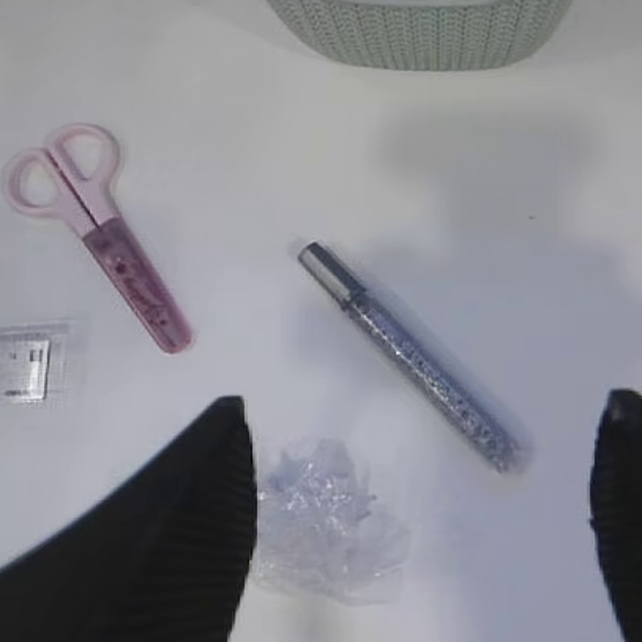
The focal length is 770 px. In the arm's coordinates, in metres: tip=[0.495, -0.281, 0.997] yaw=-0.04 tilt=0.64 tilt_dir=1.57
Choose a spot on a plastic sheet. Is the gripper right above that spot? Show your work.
Plastic sheet: pixel (322, 521)
Where the gripper would land: (425, 420)
Error right in the image ≈ -0.042 m
Error up in the image ≈ -0.040 m
Image right, in the arm's axes = (cos(yaw), sin(yaw)) = (cos(-0.04), sin(-0.04)) = (0.999, -0.040)
Image up, in the arm's axes = (-sin(yaw), cos(yaw)) = (0.040, 0.999)
Move = error right × image right + error up × image up = -0.042 × (0.999, -0.040) + (-0.040) × (0.040, 0.999) = (-0.044, -0.038) m
New position = tip + move = (0.495, -0.281) + (-0.044, -0.038) = (0.451, -0.319) m
Distance to move = √((-0.044)² + (-0.038)²) = 0.058 m
Lined up (within 0.02 m)? 0.058 ≥ 0.02, so no
